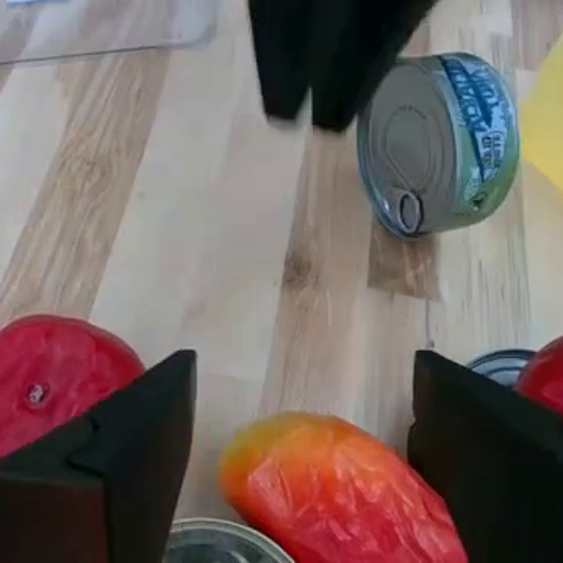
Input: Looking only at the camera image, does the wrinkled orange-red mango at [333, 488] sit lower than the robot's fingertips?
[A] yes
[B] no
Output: [A]
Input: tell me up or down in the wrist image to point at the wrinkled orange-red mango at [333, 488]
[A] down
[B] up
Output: [A]
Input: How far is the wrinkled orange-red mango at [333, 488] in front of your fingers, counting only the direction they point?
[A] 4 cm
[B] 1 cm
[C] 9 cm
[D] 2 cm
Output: [A]
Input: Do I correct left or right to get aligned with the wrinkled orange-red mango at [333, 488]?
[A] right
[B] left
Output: [A]
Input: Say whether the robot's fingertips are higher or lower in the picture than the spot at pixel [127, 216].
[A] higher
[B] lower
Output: [B]
